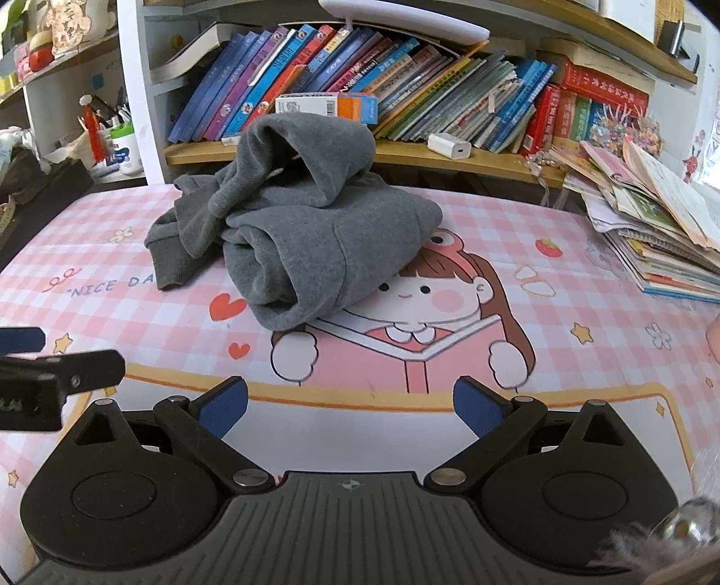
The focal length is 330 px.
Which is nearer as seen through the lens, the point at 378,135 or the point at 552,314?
the point at 552,314

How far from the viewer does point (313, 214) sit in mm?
225

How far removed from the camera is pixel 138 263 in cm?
32.2

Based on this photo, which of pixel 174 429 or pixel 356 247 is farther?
pixel 356 247

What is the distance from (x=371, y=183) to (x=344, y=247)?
9.6cm

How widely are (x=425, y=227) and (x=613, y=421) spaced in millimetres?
256

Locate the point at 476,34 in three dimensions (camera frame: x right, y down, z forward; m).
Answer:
(0.154, -0.321, 0.290)

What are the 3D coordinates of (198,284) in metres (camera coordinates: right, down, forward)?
(-0.142, -0.016, 0.295)

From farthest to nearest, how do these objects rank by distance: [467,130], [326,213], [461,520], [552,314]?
[467,130], [552,314], [326,213], [461,520]

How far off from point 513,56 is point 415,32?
190 mm

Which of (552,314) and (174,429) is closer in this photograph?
(174,429)

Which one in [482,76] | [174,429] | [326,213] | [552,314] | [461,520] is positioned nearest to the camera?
[461,520]

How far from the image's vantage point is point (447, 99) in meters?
0.435

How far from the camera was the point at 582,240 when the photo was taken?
37.4 centimetres

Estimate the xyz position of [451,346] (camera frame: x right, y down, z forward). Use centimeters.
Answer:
(7.8, 3.5, 24.8)

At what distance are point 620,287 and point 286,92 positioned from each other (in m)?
0.541

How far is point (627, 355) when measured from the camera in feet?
0.767

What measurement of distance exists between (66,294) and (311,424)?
12.60 inches

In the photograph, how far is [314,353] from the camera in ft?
0.793

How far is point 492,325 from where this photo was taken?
263 mm

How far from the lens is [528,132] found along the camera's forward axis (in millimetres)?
458

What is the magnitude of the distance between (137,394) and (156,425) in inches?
6.68

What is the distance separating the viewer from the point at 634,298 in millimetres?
292
